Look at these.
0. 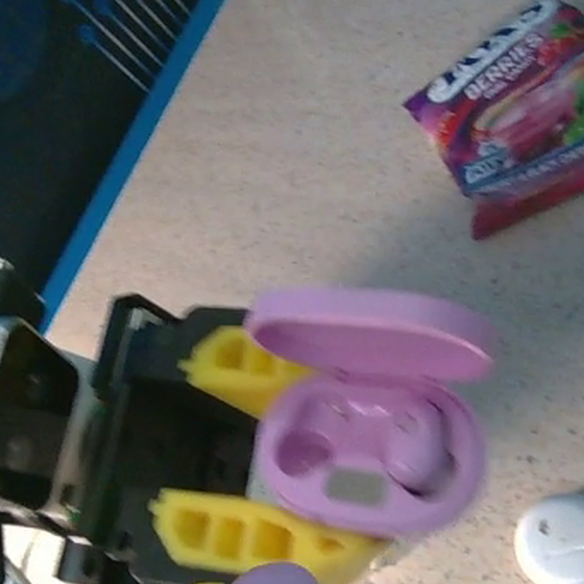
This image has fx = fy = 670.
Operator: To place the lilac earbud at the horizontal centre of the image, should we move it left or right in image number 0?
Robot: left
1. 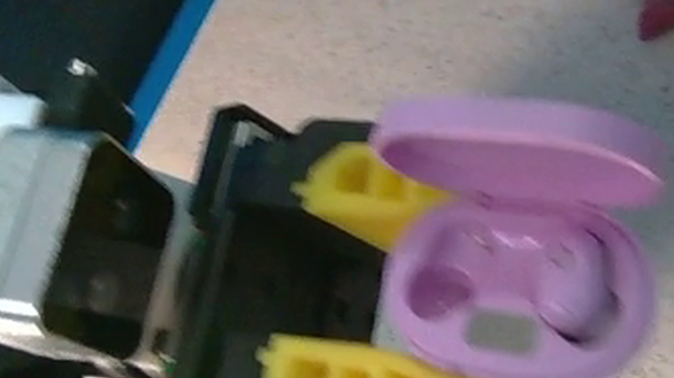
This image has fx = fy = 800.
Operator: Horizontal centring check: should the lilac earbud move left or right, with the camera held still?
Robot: left
